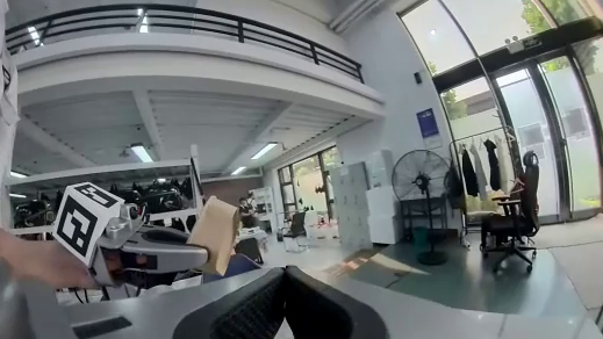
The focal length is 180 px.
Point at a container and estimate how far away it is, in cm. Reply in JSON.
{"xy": [214, 226], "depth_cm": 22.3}
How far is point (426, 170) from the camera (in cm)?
190.5
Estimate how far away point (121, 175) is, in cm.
132.4
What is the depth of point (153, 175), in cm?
162.2
